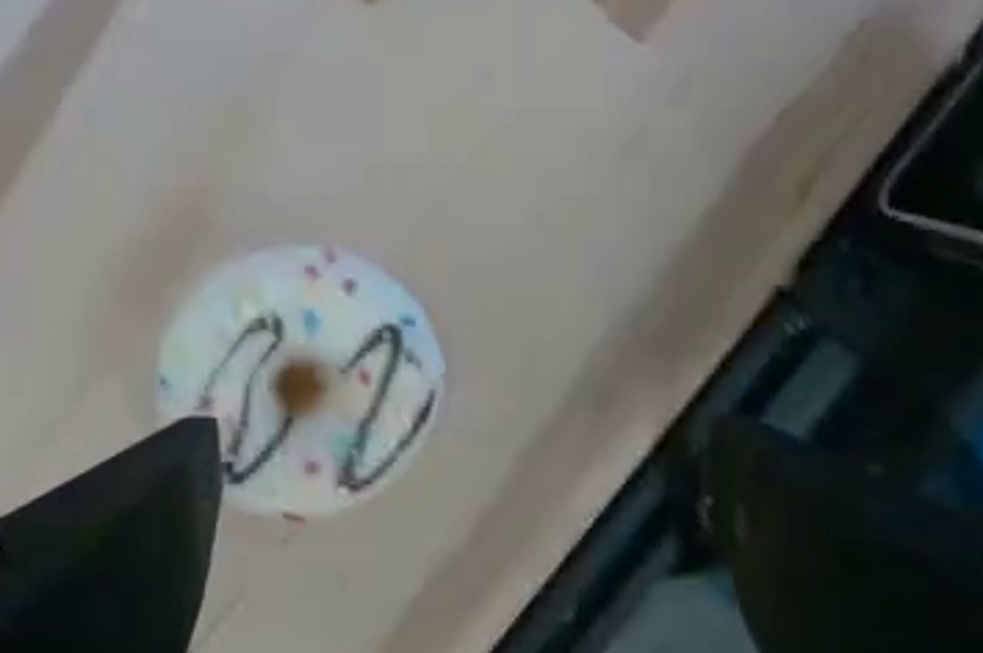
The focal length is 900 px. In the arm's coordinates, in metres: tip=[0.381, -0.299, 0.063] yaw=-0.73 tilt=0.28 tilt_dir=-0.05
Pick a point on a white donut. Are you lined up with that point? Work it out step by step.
White donut: at (300, 308)
Where the gripper would land: (373, 349)
Offset right in the picture ≈ -0.014 m
Offset up in the picture ≈ 0.008 m
Picture right, in the arm's axes = (cos(yaw), sin(yaw)) = (cos(-0.73), sin(-0.73)) = (0.745, -0.667)
Picture up, in the arm's axes = (-sin(yaw), cos(yaw)) = (0.667, 0.745)
Move = offset right * picture right + offset up * picture up = -0.014 * (0.745, -0.667) + 0.008 * (0.667, 0.745) = (-0.005, 0.015) m
New position = tip + move = (0.381, -0.299) + (-0.005, 0.015) = (0.376, -0.284) m
Length of the move = sqrt((-0.005)^2 + 0.015^2) = 0.016 m
Lined up (within 0.02 m)? 0.016 < 0.02, so yes
